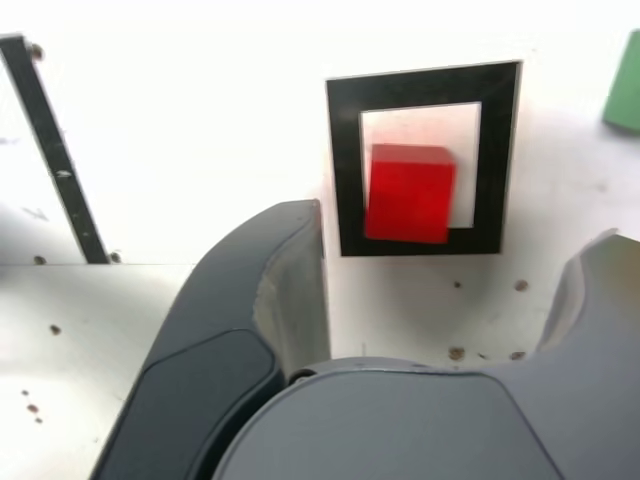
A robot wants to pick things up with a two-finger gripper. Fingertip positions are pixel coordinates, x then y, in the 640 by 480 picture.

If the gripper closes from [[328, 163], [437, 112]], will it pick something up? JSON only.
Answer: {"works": false, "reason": "slips"}

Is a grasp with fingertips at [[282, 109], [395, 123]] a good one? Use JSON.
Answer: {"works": false, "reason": "slips"}

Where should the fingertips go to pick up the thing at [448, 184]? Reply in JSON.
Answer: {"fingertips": [[351, 182], [462, 187]]}

